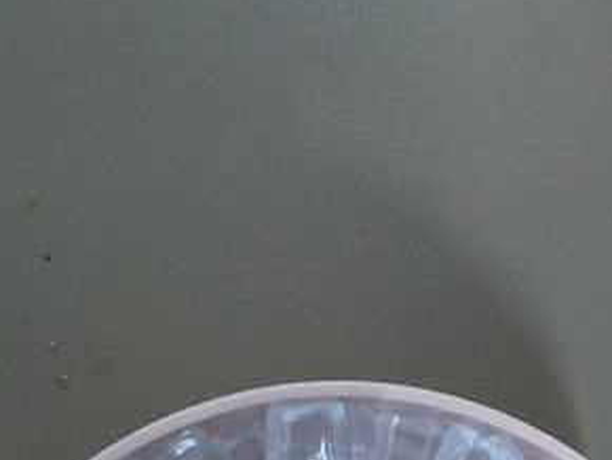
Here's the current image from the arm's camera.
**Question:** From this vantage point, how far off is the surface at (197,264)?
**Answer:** 0.314 m.

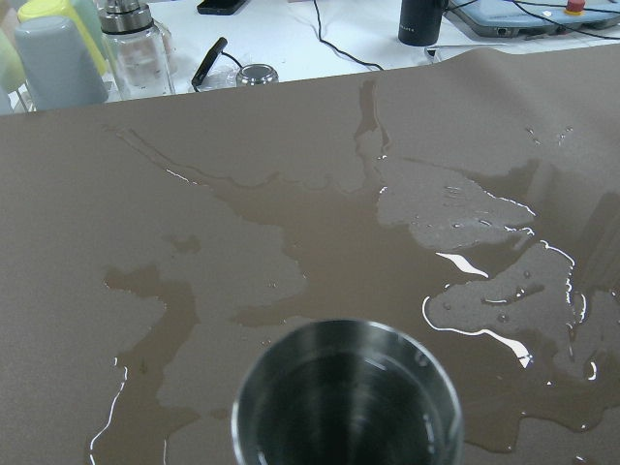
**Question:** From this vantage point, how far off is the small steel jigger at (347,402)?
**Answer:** 0.120 m.

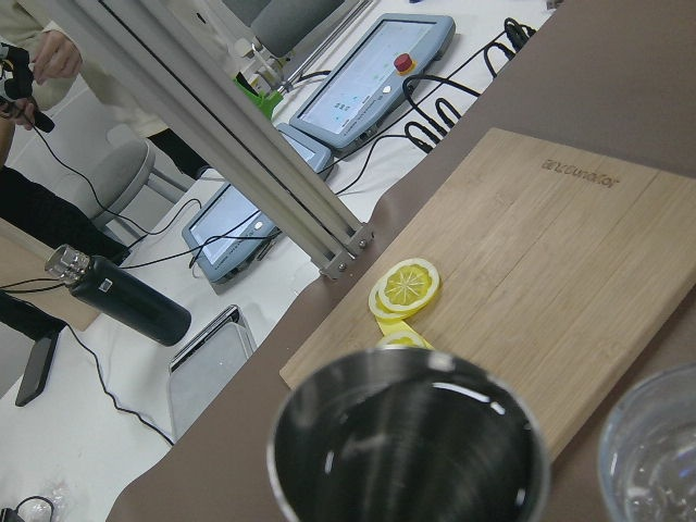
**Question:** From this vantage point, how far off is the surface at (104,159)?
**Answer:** 1.740 m.

